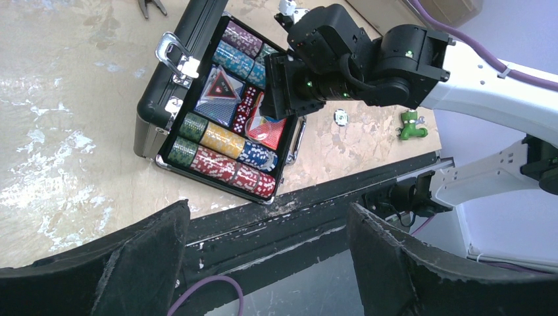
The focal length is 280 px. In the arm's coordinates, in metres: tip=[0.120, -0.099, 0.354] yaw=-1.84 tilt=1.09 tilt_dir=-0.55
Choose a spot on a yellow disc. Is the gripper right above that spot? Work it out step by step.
Yellow disc: at (220, 139)
Where the gripper would land: (170, 209)
Gap right in the image ≈ 0.061 m
Gap up in the image ≈ 0.110 m
Image right, in the arm's axes = (cos(yaw), sin(yaw)) = (cos(-1.84), sin(-1.84)) = (-0.266, -0.964)
Image up, in the arm's axes = (-sin(yaw), cos(yaw)) = (0.964, -0.266)
Move = gap right × image right + gap up × image up = 0.061 × (-0.266, -0.964) + 0.110 × (0.964, -0.266) = (0.090, -0.088) m
New position = tip + move = (0.120, -0.099) + (0.090, -0.088) = (0.210, -0.187) m
Distance to move = √(0.090² + (-0.088)²) = 0.126 m
Lined up (within 0.02 m)? 0.126 ≥ 0.02, so no
